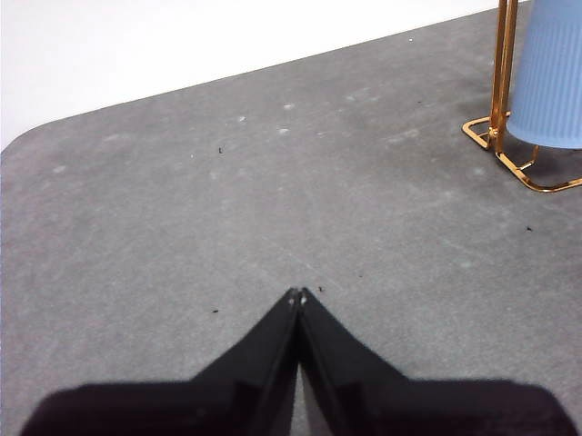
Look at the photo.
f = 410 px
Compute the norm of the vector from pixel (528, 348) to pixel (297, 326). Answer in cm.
16.0

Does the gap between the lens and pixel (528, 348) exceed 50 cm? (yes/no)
no

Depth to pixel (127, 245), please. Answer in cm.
35.6

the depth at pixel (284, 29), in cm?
65.5

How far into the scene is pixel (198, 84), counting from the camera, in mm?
678

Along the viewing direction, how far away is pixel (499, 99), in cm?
33.5

